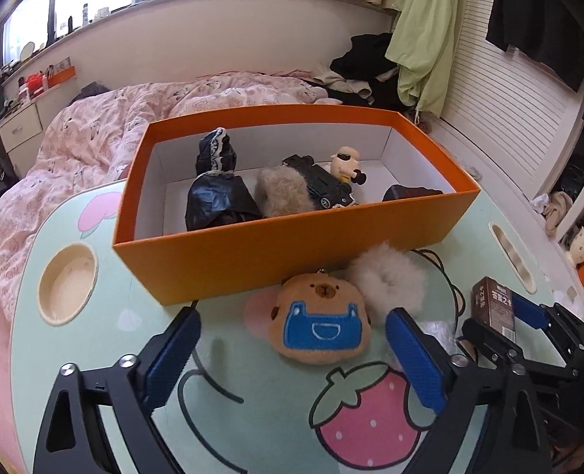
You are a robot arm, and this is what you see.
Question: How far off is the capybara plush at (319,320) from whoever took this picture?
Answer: 112 millimetres

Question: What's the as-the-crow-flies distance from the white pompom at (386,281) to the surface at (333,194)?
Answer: 81 millimetres

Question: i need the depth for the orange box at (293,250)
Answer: 125 millimetres

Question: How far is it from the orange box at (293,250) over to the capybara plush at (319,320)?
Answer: 38 millimetres

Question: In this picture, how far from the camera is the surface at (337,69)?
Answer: 1052 millimetres

